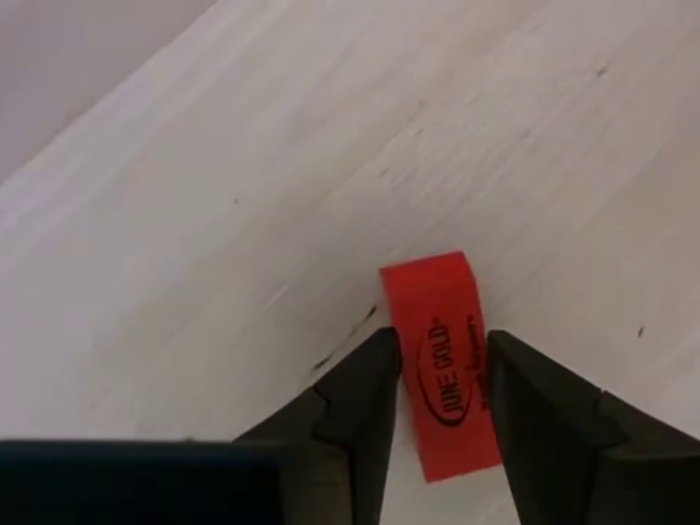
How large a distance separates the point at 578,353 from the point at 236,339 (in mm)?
77

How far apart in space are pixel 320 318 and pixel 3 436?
0.069 m

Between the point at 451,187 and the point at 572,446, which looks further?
the point at 451,187

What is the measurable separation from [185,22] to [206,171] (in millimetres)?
31

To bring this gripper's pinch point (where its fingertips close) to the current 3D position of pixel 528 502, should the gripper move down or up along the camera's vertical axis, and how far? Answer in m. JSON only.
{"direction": "down", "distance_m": 0.020}

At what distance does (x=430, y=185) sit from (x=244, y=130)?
0.136ft

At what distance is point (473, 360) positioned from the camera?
100 mm

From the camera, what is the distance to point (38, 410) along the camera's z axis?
4.06 inches

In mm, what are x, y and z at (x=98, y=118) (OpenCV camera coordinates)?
(-51, -29, 102)

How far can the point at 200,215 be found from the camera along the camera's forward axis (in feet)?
0.336

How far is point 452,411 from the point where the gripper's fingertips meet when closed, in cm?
1.4

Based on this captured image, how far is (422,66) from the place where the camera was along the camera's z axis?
10.2cm

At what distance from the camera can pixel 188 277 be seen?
103 mm

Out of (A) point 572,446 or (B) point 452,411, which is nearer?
(A) point 572,446

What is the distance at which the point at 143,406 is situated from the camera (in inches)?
4.07

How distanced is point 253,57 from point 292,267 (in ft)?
0.147

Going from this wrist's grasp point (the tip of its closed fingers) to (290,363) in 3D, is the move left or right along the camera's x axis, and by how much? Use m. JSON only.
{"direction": "left", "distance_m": 0.033}

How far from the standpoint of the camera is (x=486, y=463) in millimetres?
102

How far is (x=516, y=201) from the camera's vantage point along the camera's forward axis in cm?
10.3

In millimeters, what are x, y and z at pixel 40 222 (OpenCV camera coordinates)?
(-63, -8, 102)

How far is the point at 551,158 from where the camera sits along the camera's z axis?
10.3 centimetres

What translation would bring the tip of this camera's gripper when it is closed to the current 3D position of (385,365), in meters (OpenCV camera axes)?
(-0.014, -0.002, -0.024)

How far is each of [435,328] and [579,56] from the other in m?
0.070

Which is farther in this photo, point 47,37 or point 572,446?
point 47,37

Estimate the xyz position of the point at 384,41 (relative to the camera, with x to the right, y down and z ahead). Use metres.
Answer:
(0.008, -0.048, 0.102)
